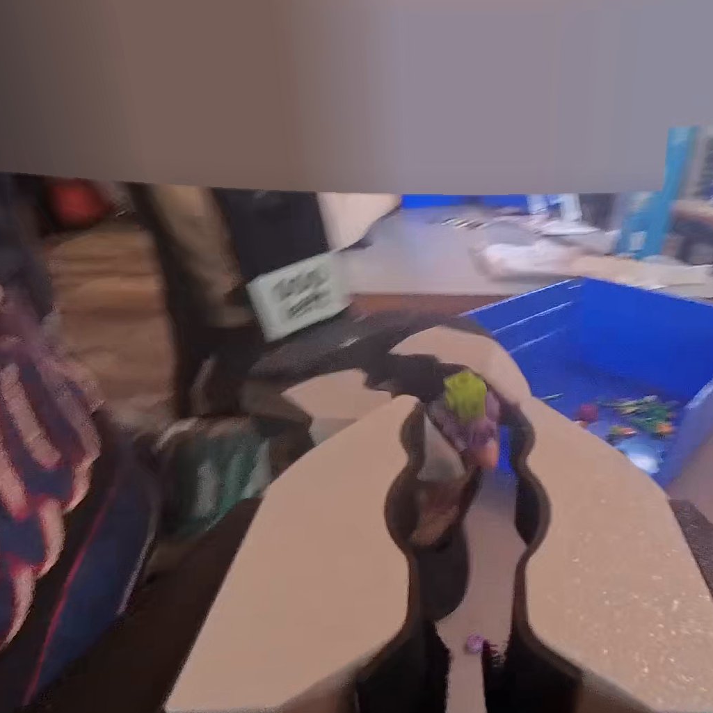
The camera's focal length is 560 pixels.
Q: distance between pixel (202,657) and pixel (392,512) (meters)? 0.035 meters
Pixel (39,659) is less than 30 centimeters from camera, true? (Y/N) Y
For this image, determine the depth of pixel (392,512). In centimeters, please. 9.2 centimeters
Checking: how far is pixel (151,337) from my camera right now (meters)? 2.883 meters
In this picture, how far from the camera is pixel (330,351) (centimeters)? 23.7 centimeters
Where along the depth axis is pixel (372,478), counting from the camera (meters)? 0.098 meters
